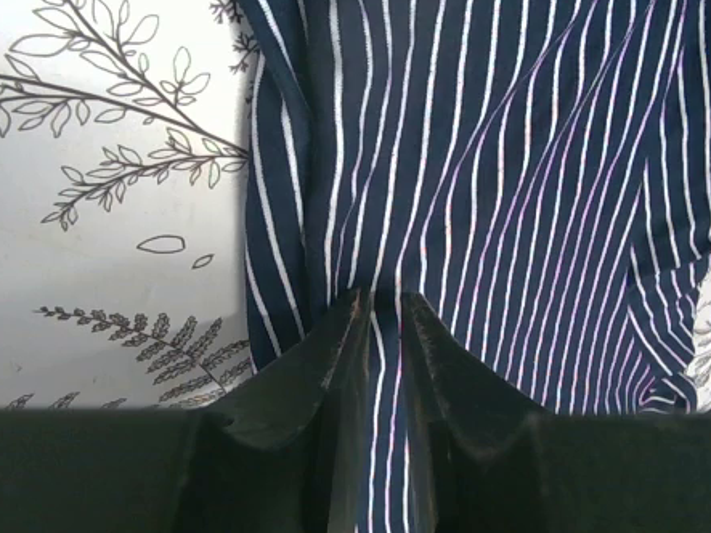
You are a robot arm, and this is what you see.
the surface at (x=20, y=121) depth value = 4 inches
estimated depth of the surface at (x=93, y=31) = 4 inches
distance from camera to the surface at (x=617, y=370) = 9 inches
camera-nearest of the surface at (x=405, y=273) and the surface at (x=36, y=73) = the surface at (x=36, y=73)
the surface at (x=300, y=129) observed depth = 5 inches
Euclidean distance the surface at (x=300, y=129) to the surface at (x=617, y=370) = 7 inches
